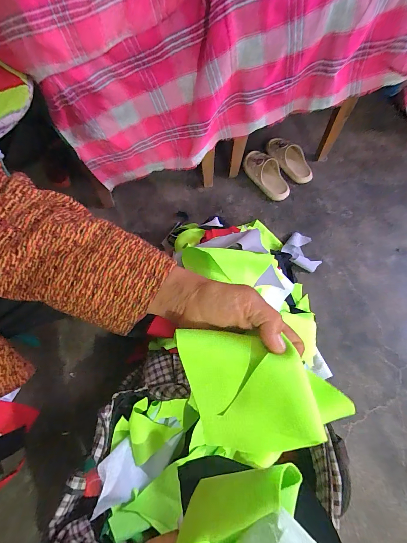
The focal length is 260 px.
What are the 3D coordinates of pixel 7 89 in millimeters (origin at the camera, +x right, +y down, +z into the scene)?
(-378, -350, 508)

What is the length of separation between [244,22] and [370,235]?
0.685 m

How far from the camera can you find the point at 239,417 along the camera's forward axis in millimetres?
223

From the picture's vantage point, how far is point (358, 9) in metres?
0.483

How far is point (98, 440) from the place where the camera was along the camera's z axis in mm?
468

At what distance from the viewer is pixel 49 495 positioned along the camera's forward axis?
0.568 metres

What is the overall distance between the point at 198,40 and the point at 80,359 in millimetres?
781

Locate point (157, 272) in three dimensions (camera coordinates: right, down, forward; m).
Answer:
(-0.044, 0.000, 0.252)

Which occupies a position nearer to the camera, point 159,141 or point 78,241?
point 78,241

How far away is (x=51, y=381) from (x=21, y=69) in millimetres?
693

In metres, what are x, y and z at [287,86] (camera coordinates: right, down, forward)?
(0.190, -0.416, 0.593)

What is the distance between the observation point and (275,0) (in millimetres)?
467

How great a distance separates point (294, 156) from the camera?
0.961 m

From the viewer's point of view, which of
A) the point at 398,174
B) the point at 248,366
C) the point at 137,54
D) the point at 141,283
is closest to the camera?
the point at 248,366

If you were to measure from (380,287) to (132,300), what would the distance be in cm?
79.4

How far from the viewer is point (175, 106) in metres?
0.641

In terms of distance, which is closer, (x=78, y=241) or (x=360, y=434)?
(x=78, y=241)

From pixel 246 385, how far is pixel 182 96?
2.121ft

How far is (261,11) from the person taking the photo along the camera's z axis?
0.487 metres

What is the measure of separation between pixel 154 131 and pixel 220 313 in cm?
61.8

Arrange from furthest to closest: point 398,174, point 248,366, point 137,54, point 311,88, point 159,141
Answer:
point 398,174 → point 159,141 → point 311,88 → point 137,54 → point 248,366

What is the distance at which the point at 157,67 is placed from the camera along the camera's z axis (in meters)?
0.587

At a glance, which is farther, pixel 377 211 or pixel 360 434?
pixel 377 211
